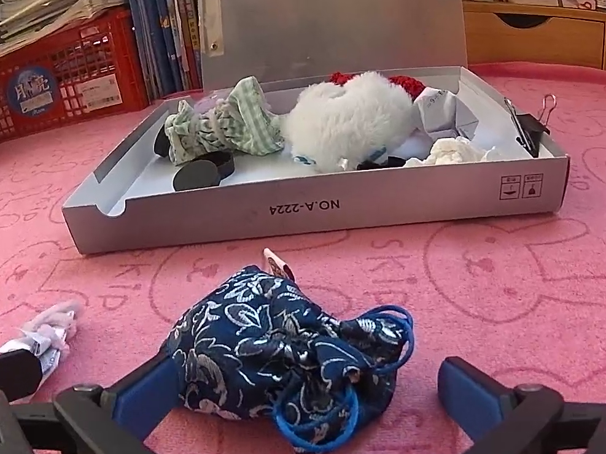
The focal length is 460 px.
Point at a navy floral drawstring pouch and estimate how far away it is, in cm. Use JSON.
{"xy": [254, 350], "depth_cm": 14.6}
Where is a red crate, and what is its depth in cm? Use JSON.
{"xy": [80, 73], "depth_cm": 53.8}
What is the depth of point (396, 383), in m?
0.16
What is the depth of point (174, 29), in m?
0.52
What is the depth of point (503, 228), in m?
0.24
